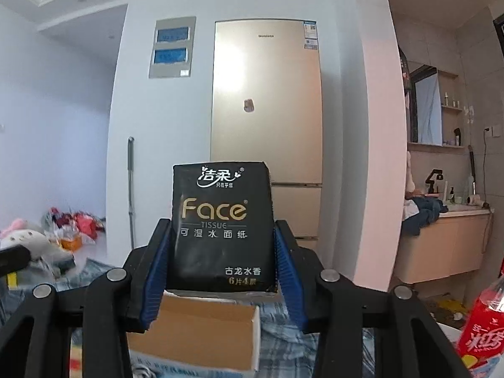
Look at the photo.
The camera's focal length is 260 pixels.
> The cardboard box located at (196, 331) or the tissue pack located at (221, 227), which one's closer? Answer in a sentence.
The tissue pack is the nearer one.
> I'm about to grab the tissue pack located at (221, 227). How wide is it in mm? Tell me briefly.
Roughly 45 millimetres.
